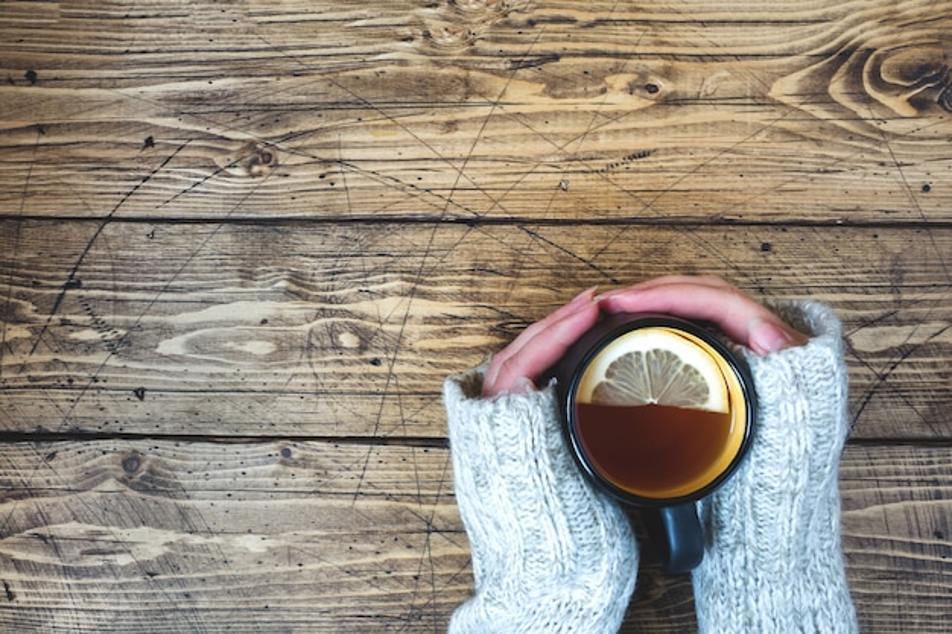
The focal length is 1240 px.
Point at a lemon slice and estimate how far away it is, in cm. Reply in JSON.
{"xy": [656, 373], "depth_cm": 55.4}
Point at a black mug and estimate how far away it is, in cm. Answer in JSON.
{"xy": [656, 417], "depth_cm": 56.1}
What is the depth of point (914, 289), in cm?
65.3
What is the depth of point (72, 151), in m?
0.661
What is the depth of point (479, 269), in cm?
65.4
